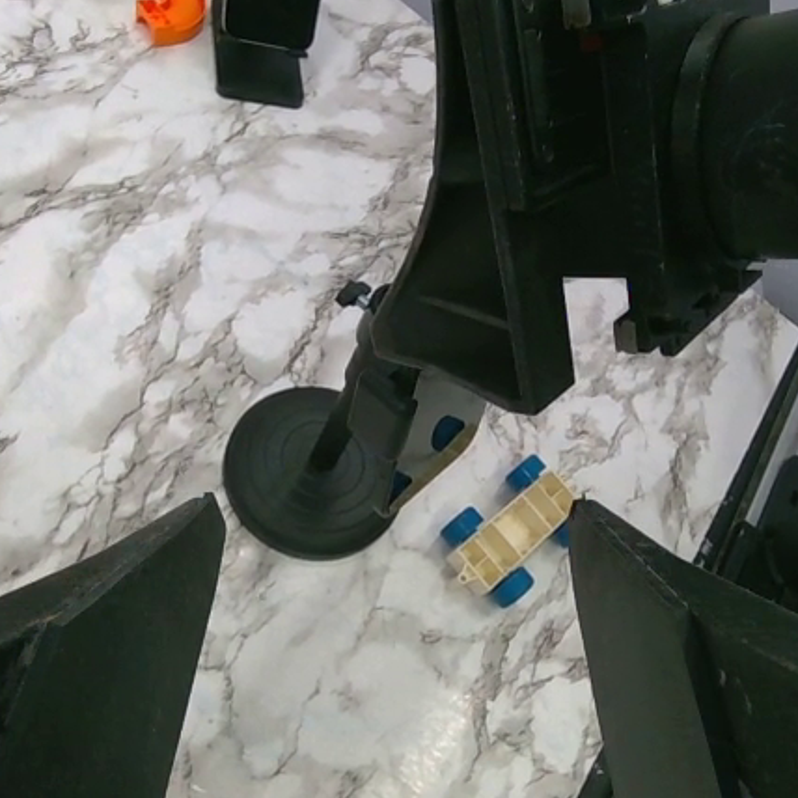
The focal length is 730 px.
[INFO] the black round disc seen at column 314, row 515 sideways correction: 5.8 cm left.
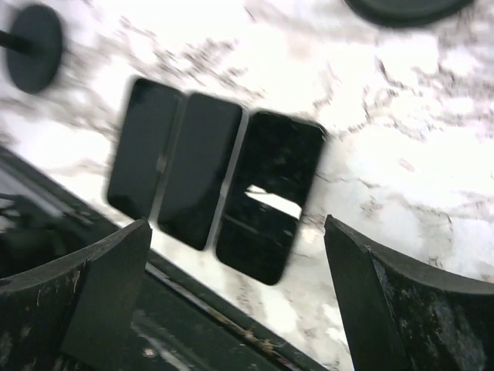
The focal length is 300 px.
[INFO] the phone seen at column 282, row 146 sideways correction: 3.5 cm right.
